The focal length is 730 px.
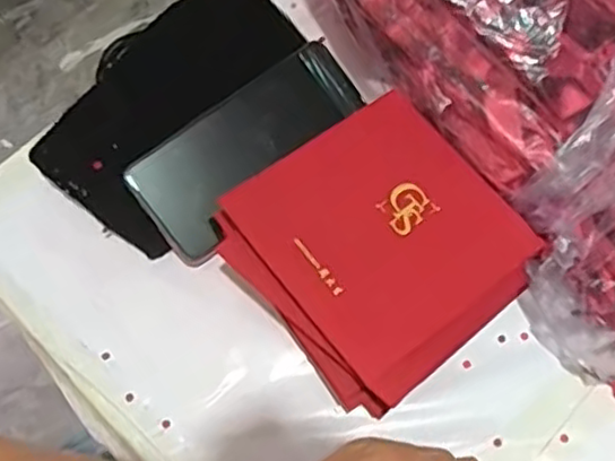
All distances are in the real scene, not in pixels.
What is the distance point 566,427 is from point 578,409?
14 millimetres

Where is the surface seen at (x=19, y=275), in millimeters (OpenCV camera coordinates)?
(-194, 30, 499)

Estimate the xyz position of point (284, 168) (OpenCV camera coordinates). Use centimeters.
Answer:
(-1.4, -3.7, 44.2)

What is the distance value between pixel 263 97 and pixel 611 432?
306 mm

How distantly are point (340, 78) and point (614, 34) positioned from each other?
0.595 ft

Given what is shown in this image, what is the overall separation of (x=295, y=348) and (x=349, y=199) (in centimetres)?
10.4

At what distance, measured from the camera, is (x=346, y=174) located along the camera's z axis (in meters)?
0.444

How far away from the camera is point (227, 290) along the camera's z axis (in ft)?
1.584

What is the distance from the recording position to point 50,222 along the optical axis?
0.504 meters

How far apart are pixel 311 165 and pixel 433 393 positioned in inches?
6.33

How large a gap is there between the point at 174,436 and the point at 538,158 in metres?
0.276

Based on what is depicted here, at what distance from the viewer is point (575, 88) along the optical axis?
16.65 inches

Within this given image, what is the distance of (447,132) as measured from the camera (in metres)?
0.460

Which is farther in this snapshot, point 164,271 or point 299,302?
point 164,271

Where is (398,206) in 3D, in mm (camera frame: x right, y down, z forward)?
(55, -15, 440)

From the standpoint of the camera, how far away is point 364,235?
0.432 metres

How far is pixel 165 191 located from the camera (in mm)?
487

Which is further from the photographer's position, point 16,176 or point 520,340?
point 16,176

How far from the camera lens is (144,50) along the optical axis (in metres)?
0.502

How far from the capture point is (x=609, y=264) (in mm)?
399
